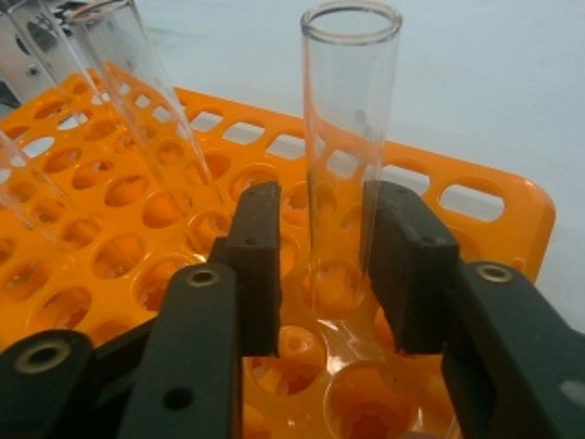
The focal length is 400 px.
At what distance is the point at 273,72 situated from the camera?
285mm

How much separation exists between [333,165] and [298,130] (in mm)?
86

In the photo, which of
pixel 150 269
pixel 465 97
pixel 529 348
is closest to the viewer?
pixel 529 348

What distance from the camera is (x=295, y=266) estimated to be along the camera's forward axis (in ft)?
0.380

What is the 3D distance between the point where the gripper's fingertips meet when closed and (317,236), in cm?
2.6

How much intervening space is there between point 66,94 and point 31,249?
4.24 inches

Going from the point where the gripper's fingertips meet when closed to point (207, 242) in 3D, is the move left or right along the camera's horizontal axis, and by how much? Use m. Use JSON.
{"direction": "left", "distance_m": 0.037}

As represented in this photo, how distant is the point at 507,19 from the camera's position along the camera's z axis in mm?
277

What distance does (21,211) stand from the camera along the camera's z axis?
148mm

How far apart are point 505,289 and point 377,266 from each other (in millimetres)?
27

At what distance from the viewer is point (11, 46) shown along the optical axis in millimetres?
248

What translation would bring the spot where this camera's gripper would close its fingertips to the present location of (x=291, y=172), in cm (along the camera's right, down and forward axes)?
(-1.0, -2.3, 2.8)

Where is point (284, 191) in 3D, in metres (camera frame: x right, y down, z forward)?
(-0.003, -0.010, 0.135)

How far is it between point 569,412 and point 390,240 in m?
0.043

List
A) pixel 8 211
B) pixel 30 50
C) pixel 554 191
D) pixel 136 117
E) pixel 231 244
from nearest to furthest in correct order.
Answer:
pixel 231 244, pixel 136 117, pixel 8 211, pixel 554 191, pixel 30 50

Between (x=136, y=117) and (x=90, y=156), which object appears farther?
(x=90, y=156)

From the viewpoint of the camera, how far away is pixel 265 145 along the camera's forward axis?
153 mm

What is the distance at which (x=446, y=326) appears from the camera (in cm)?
7.5

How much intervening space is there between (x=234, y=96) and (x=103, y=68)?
7.46 inches

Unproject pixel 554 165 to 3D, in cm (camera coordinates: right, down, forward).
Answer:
(12.3, -2.5, 18.4)

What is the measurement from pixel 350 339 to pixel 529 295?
46 millimetres

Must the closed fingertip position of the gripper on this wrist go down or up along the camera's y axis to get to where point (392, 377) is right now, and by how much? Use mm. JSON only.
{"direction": "down", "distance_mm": 29}

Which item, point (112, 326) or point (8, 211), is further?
point (8, 211)

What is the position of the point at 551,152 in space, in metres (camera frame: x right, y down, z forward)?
(0.125, -0.032, 0.190)

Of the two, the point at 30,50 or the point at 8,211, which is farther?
the point at 30,50

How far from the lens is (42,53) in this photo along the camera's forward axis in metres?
0.264

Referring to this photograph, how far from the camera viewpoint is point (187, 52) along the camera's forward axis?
0.329m
